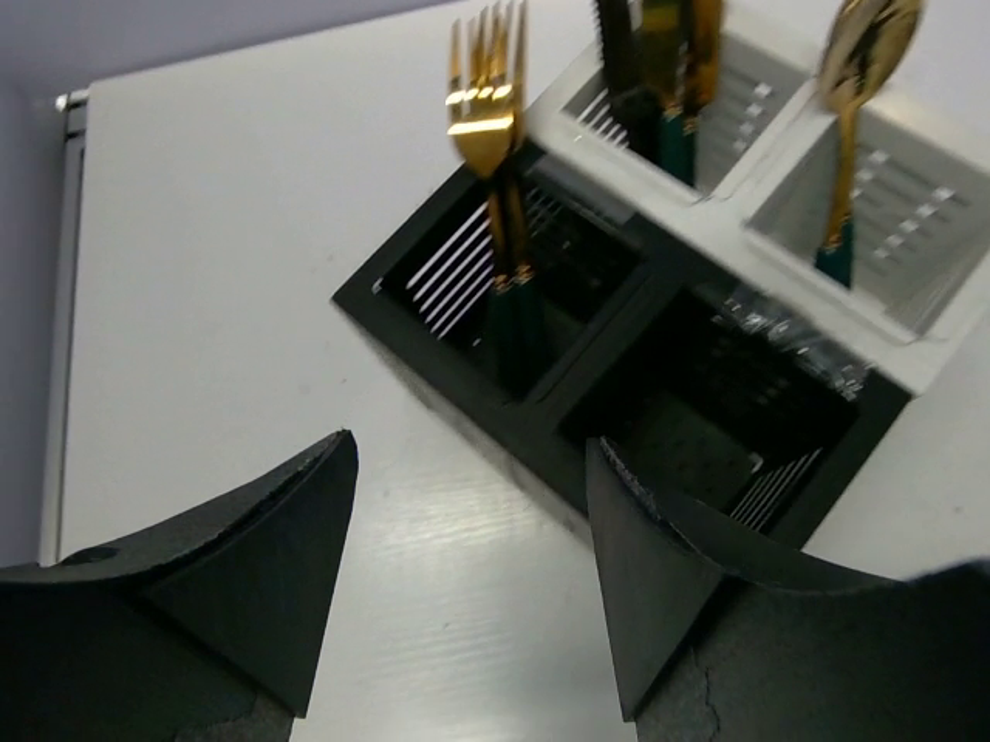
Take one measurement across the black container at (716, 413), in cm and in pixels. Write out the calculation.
Real span ≈ 18.7 cm
Edge pixels: (403, 225), (826, 511)
Span in pixels = √((826 - 403)² + (511 - 225)²) = 511 px
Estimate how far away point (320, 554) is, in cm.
12.3
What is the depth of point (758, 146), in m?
0.239
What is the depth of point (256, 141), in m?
0.430
